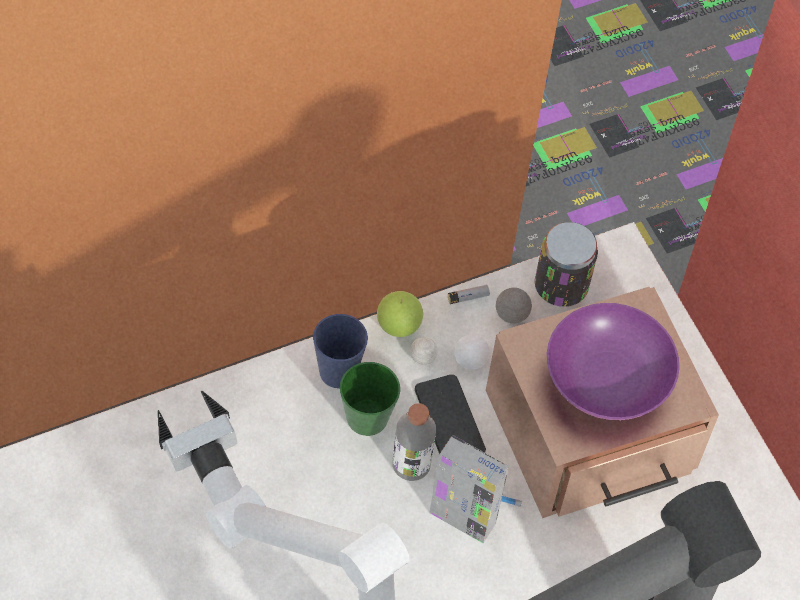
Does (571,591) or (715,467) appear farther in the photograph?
(715,467)

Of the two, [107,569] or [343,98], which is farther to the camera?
[343,98]

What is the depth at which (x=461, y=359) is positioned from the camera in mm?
3237

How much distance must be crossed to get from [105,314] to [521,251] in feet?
2.990

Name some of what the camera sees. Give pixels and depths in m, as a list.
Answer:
- bottle (414, 443): 3.065 m
- box (468, 488): 3.005 m

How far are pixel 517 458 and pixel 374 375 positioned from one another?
0.250m

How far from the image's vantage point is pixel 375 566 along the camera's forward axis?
8.691 ft

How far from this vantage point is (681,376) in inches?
121.54

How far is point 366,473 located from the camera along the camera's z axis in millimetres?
3167

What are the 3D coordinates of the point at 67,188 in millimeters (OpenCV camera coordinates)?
(-517, -173, 3274)

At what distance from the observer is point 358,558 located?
2.647 meters

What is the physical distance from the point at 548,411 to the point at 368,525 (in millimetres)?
324

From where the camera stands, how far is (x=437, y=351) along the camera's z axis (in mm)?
3254

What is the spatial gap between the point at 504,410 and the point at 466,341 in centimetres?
13.0

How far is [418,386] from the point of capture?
3.240m

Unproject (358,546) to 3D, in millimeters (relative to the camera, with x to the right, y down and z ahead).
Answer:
(-52, 311, 2660)

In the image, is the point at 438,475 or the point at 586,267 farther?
the point at 586,267

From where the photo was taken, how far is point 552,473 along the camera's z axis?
9.934ft
